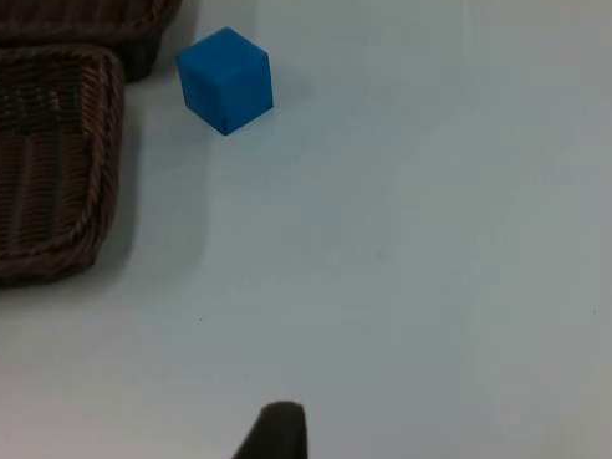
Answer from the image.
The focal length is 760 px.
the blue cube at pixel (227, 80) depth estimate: 54.1 centimetres
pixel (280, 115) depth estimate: 58.8 centimetres
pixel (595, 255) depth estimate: 48.4 centimetres
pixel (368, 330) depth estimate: 45.5 centimetres
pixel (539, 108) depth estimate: 58.1 centimetres
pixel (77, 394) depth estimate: 43.6 centimetres
